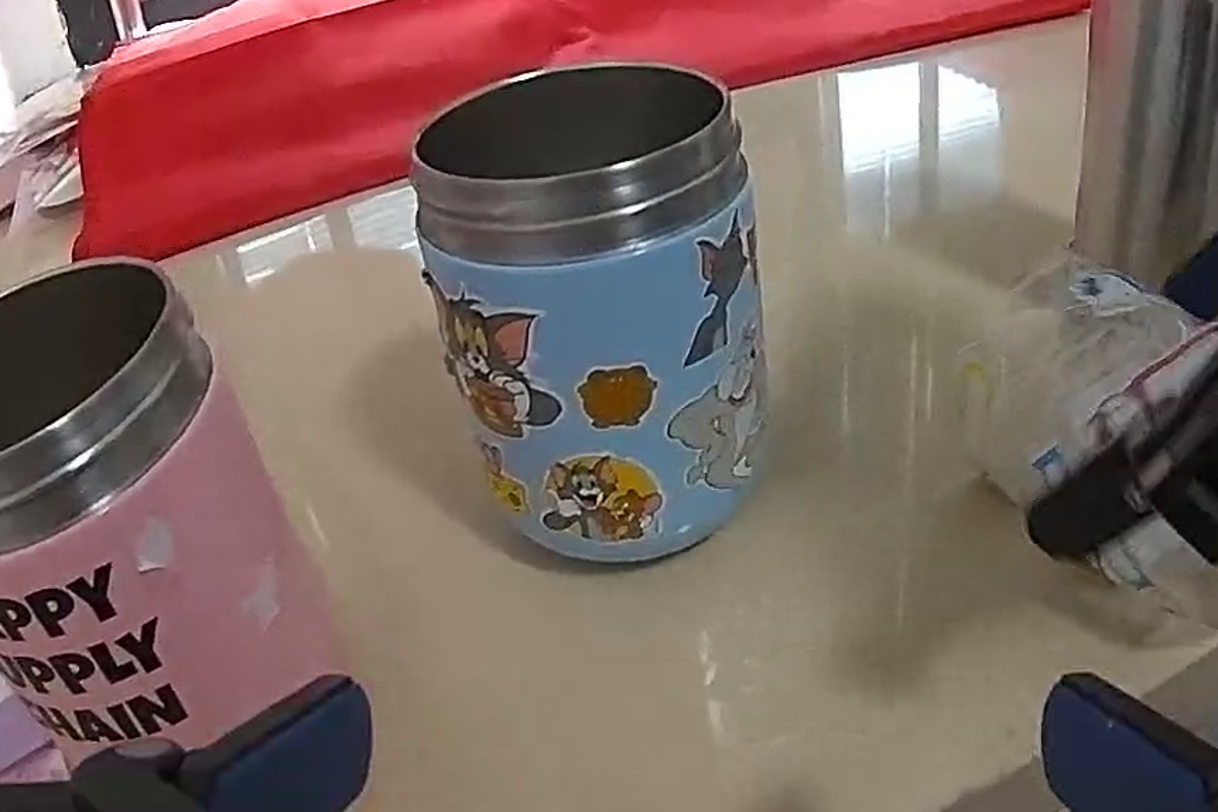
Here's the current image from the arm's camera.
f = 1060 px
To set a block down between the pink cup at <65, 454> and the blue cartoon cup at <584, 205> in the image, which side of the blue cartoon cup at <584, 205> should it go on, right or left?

Left

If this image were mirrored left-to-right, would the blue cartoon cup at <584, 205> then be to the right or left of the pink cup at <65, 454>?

Left

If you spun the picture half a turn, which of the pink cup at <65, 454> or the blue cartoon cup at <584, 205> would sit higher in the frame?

The pink cup

